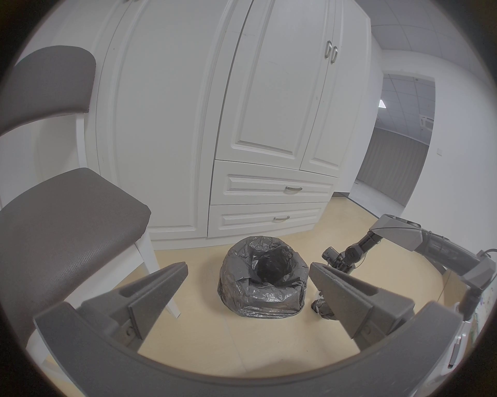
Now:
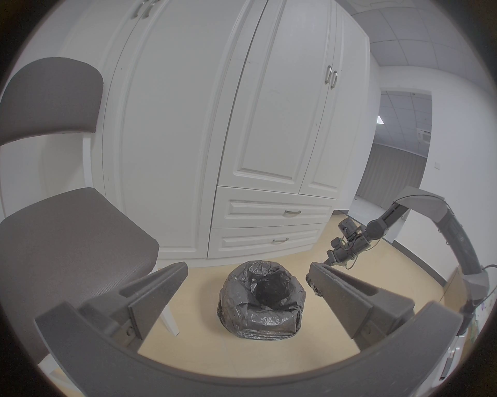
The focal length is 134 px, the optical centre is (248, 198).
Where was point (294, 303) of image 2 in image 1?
[297, 279]
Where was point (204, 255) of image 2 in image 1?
[203, 234]
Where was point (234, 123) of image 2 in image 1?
[230, 94]
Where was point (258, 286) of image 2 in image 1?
[260, 263]
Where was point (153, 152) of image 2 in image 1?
[148, 127]
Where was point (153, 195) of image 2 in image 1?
[149, 172]
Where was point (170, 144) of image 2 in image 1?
[165, 118]
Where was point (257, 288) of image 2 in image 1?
[259, 265]
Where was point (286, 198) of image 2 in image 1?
[287, 173]
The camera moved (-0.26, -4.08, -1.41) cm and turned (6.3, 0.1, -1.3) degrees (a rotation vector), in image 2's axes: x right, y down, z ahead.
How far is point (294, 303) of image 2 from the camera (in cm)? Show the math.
Match in image 1: (297, 279)
Lens distortion: too large to triangulate
Depth: about 31.3 cm
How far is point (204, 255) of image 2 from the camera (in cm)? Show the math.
Match in image 1: (203, 234)
Lens distortion: small
Without the rotation = (203, 234) rotated by (-6.3, -0.1, 1.3) degrees = (200, 249)
Disparity in y = 249 - 255 = -6 px, too small to triangulate
Depth: about 58.1 cm
